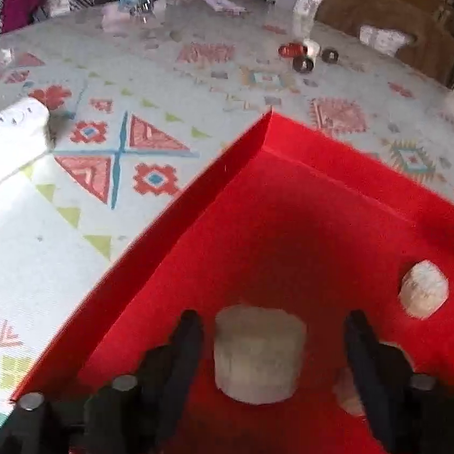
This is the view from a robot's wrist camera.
Q1. Give me the depth of the red box at (295, 221). (Unit: mm)
A1. 211 millimetres

Q2. Please report the distance between the lens and the white chunk at (259, 343). (Unit: mm)
A2. 115 millimetres

Q3. Edge to edge, how wide is the white chunk at (259, 343), in mm?
A3. 34 millimetres

Q4. Roughly how far is the red box at (295, 221) from the white chunk at (259, 343) in the actual scene, in mm?
A4. 109 millimetres

